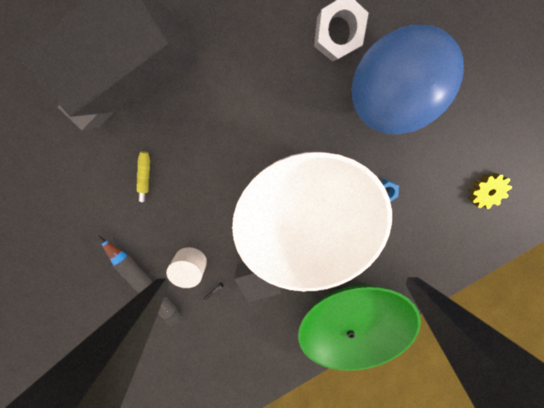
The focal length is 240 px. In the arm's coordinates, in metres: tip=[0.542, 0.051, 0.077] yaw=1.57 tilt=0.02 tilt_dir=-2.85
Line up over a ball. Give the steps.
Ball: at (407, 79)
Going straight down, the gripper lands at: (278, 184)
Error right in the image ≈ 0.071 m
Error up in the image ≈ 0.086 m
Image right, in the arm's axes = (cos(yaw), sin(yaw)) = (cos(1.57), sin(1.57)) = (0.001, 1.000)
Image up, in the arm's axes = (-sin(yaw), cos(yaw)) = (-1.000, 0.001)
Move = error right × image right + error up × image up = 0.071 × (0.001, 1.000) + 0.086 × (-1.000, 0.001) = (-0.086, 0.071) m
Target = tip + move = (0.542, 0.051) + (-0.086, 0.071) = (0.456, 0.122) m
Length of the move = √((-0.086)² + 0.071²) = 0.112 m
Lined up to begin with (within 0.02 m)? 0.112 ≥ 0.02, so no
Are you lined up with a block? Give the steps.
Block: at (253, 284)
Going straight down, the gripper lands at: (278, 184)
Error right in the image ≈ -0.025 m
Error up in the image ≈ -0.106 m
Image right, in the arm's axes = (cos(yaw), sin(yaw)) = (cos(1.57), sin(1.57)) = (0.001, 1.000)
Image up, in the arm's axes = (-sin(yaw), cos(yaw)) = (-1.000, 0.001)
Move = error right × image right + error up × image up = -0.025 × (0.001, 1.000) + (-0.106) × (-1.000, 0.001) = (0.106, -0.025) m
Target = tip + move = (0.542, 0.051) + (0.106, -0.025) = (0.648, 0.026) m
Length of the move = √(0.106² + (-0.025)²) = 0.109 m
Lined up (within 0.02 m)? 0.109 ≥ 0.02, so no
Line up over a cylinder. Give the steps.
Cylinder: at (187, 268)
Going straight down, the gripper lands at: (278, 184)
Error right in the image ≈ -0.093 m
Error up in the image ≈ -0.084 m
Image right, in the arm's axes = (cos(yaw), sin(yaw)) = (cos(1.57), sin(1.57)) = (0.001, 1.000)
Image up, in the arm's axes = (-sin(yaw), cos(yaw)) = (-1.000, 0.001)
Move = error right × image right + error up × image up = -0.093 × (0.001, 1.000) + (-0.084) × (-1.000, 0.001) = (0.084, -0.093) m
Target = tip + move = (0.542, 0.051) + (0.084, -0.093) = (0.626, -0.042) m
Length of the move = √(0.084² + (-0.093)²) = 0.125 m
Lined up to begin with (within 0.02 m)? 0.125 ≥ 0.02, so no
